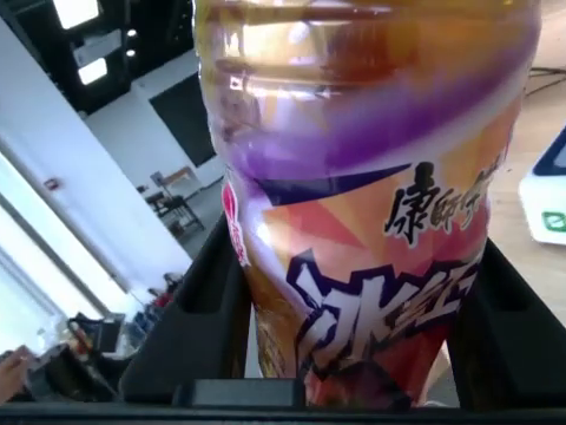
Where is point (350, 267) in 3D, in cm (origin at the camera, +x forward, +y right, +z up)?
(7.0, 1.3, -1.0)

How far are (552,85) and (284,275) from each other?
2.101 ft

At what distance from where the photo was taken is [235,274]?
9.0cm

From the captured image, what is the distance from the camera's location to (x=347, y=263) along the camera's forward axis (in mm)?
70

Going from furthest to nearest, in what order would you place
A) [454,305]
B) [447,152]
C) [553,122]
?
[553,122], [454,305], [447,152]

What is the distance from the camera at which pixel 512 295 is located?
81 millimetres

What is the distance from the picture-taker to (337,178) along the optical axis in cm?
6.2

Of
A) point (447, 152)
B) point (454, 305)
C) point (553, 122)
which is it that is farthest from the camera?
point (553, 122)

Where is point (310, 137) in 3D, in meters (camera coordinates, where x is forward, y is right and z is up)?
(0.060, 0.004, 0.012)

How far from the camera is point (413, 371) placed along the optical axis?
8.8cm

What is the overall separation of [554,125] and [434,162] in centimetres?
49.2

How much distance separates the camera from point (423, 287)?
0.074 metres

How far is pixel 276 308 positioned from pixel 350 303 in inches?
0.67

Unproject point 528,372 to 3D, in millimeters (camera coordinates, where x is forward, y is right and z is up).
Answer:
(63, 43, -28)

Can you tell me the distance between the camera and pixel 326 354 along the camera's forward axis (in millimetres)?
83

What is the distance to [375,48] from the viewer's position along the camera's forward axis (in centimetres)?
5.3

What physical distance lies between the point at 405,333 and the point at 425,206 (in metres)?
0.031

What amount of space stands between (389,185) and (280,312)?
3.7 cm

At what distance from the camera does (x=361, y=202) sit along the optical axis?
0.210ft

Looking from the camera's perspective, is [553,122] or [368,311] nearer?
[368,311]

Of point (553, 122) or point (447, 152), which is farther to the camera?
point (553, 122)

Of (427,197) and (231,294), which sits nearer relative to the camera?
(427,197)
